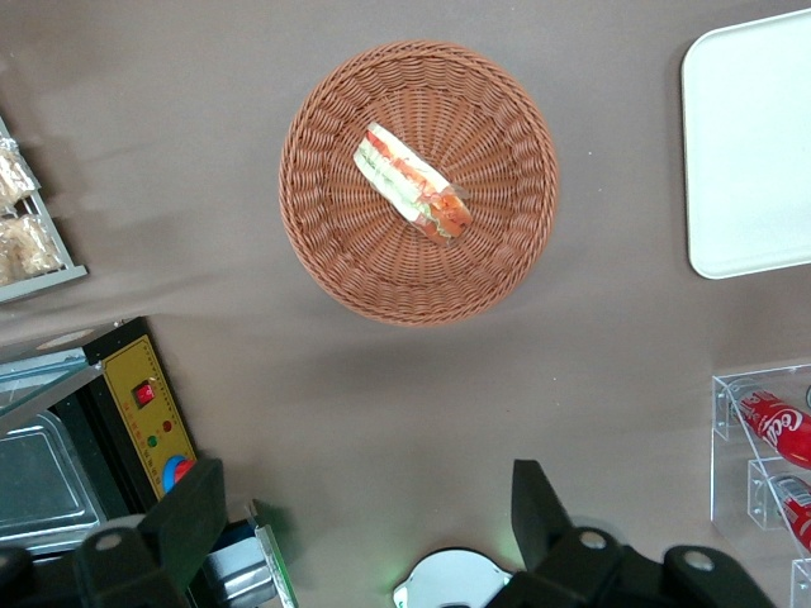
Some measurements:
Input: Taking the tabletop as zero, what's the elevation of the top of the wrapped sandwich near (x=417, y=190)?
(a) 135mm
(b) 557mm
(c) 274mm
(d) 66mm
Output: (a)
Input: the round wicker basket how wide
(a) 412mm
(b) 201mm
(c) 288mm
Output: (c)
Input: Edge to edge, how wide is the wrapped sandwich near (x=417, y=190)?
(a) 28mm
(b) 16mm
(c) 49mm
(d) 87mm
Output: (c)
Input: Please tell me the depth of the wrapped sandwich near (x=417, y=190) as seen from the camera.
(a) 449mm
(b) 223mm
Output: (a)
